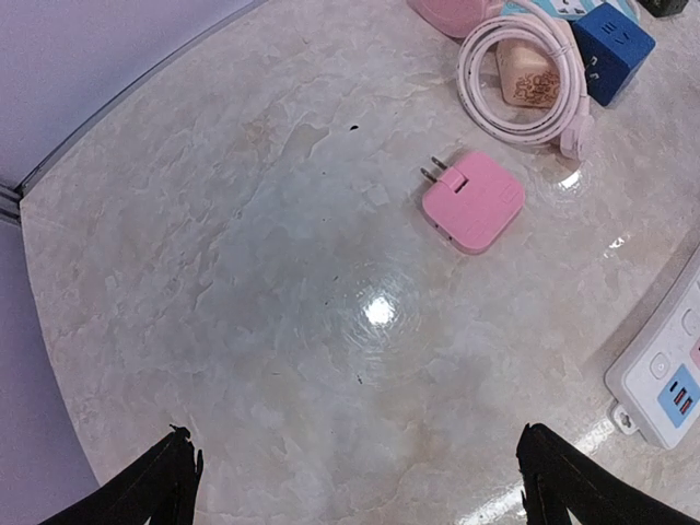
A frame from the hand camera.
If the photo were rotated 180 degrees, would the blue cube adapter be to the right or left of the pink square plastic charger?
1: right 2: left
2
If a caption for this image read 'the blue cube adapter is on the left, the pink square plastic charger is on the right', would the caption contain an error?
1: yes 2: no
1
